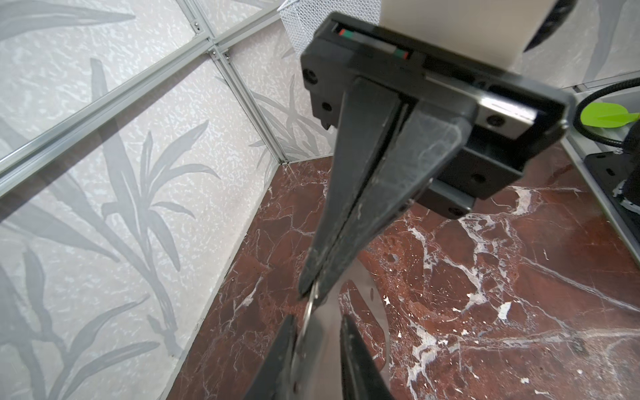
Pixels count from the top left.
what depth is the point at <289, 302> at
Answer in cm.
44.7
Between the point at <93, 379> and the point at <382, 116>, what's the distance? Answer in cm.
57.6
How far back from the lens is the point at <57, 143>? Answer in cm.
33.2
Let me know the depth of the point at <448, 75>. Answer in cm.
9.0
